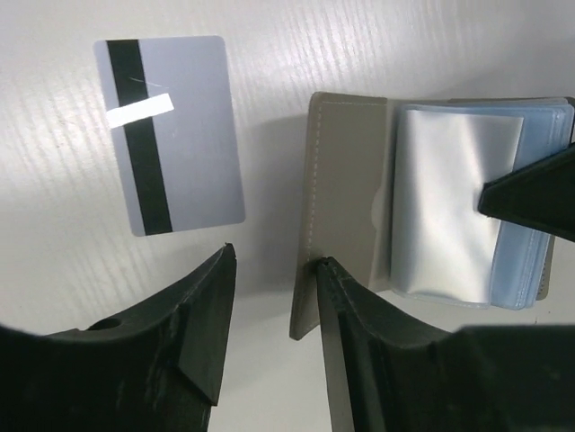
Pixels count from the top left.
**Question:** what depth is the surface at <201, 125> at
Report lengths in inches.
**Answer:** About 6.3 in

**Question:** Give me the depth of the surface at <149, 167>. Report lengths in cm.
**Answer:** About 16.0 cm

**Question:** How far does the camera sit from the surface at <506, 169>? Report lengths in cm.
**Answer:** About 15.4 cm

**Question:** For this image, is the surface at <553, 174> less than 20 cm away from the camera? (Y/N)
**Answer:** Y

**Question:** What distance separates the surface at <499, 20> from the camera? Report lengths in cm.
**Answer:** About 17.9 cm

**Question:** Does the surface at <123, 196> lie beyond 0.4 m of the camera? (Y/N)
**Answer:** N

